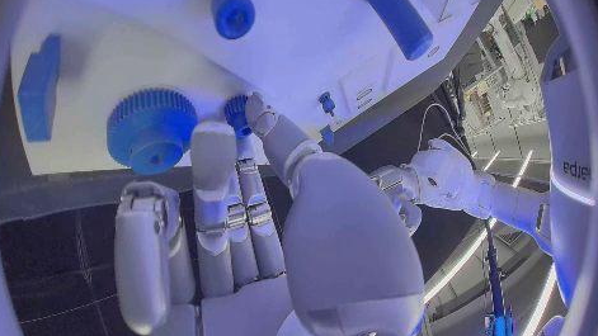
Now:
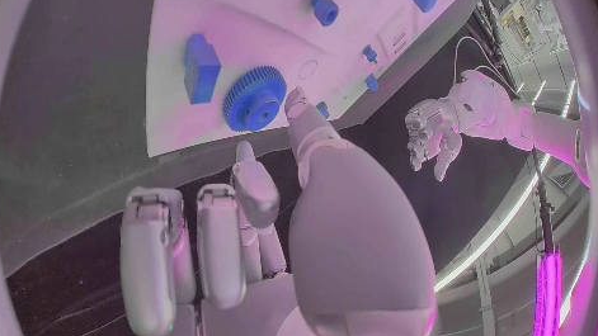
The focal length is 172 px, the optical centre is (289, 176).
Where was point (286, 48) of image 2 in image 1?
[196, 70]
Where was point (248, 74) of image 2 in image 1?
[136, 96]
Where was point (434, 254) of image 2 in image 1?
hidden
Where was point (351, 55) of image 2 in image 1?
[301, 99]
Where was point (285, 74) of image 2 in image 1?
[198, 106]
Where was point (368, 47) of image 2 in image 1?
[326, 95]
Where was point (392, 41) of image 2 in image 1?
[357, 94]
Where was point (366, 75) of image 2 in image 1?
[321, 126]
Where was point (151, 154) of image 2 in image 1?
[36, 168]
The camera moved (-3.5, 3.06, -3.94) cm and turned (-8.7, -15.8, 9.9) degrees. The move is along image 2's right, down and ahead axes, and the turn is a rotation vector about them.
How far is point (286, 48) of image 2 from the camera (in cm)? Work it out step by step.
In image 1: (196, 70)
Lens distortion: too large to triangulate
Depth by eye ≈ 12.5 cm
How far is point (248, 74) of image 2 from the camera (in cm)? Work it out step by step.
In image 1: (136, 96)
Lens distortion: too large to triangulate
Depth by eye ≈ 12.1 cm
